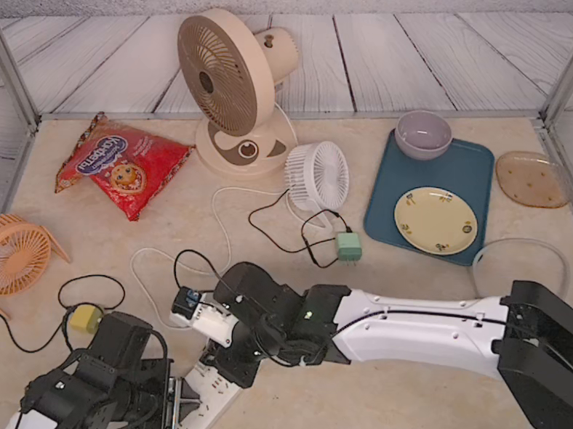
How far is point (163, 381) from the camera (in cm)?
72.9
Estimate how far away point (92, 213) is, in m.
1.072
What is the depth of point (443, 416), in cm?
82.5
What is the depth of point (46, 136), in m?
1.222
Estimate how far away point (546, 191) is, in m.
1.098
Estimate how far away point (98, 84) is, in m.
1.215
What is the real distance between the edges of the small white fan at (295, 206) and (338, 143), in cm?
14.8
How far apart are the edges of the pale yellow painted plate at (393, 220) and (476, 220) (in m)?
0.156
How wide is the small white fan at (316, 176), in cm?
14.1
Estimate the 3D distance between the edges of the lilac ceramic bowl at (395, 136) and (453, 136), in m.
0.114
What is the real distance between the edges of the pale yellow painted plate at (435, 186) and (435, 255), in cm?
13.7
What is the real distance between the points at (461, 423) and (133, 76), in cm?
89.9
